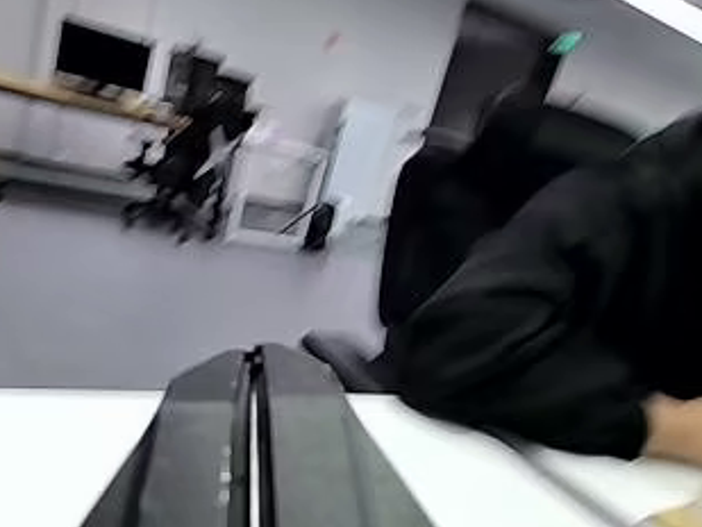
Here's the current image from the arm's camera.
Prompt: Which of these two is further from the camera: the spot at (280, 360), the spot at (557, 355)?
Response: spot at (557, 355)

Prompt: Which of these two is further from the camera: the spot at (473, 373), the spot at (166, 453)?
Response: spot at (473, 373)

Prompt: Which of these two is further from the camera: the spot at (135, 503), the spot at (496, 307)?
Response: spot at (496, 307)

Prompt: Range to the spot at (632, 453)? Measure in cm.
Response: 60.8

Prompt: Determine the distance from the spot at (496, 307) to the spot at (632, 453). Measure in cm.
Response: 17.2

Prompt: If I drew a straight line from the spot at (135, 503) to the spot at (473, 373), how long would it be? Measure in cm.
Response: 52.3

